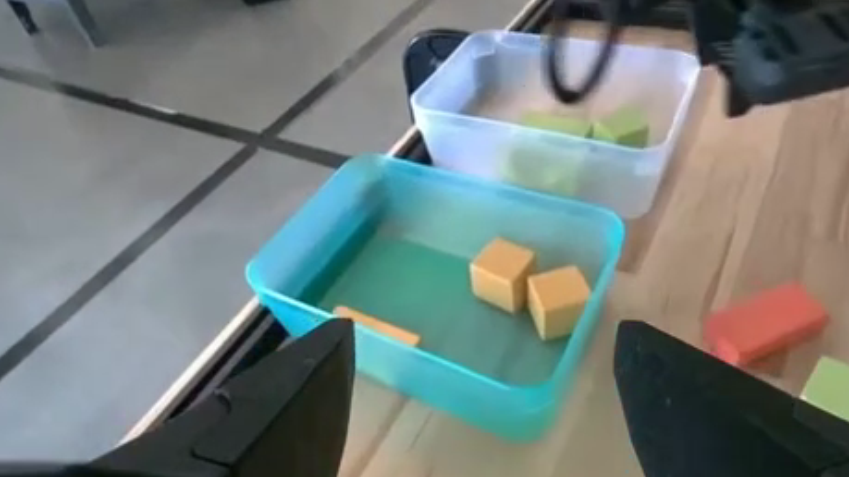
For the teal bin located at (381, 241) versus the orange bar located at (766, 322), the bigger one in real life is the teal bin.
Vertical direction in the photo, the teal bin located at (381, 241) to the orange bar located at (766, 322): down.
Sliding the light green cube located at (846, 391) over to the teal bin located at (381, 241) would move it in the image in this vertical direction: up.
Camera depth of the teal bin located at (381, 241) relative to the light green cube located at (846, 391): farther.
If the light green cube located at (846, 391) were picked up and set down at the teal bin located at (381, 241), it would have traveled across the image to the left.
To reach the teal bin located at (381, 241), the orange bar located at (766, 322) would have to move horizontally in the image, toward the left.
